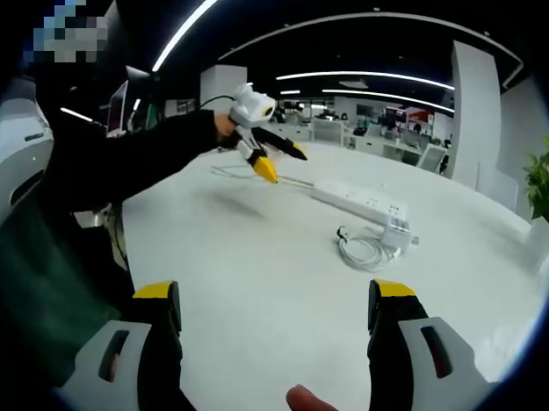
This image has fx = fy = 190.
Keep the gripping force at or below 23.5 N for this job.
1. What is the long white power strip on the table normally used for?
Plugging in several electrical devices
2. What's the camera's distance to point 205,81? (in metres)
~4.01 meters.
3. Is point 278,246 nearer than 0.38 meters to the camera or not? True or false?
True.
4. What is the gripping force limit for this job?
23.5 N
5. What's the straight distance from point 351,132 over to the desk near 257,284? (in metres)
~2.84 meters.
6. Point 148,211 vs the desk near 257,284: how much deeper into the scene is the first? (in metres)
~0.14 meters.
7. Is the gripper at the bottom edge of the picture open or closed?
The gripper is open.
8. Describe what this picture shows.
A wide-angle view of a white table in an office, with a power strip, a white adapter and a coiled cable on it, while a person in dark sleeves holds another gripper with yellow tips over the table.
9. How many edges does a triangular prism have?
Nine edges
